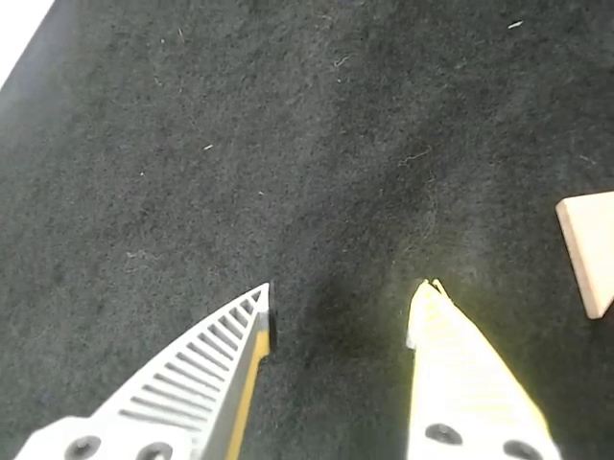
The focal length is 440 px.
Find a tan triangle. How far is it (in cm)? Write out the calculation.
Position in the image: (590, 249)
Edges: (584, 195), (584, 307)
Span in pixels = 307 − 195 = 112 px
True span ≈ 3.2 cm
Depth = focal length × true span ÷ span in pixels = 440 × 3.2 ÷ 112 = 12.6 cm
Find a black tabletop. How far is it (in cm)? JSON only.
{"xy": [289, 115], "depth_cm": 15.2}
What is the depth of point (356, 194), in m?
0.144
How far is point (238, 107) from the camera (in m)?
0.156
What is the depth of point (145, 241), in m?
0.152
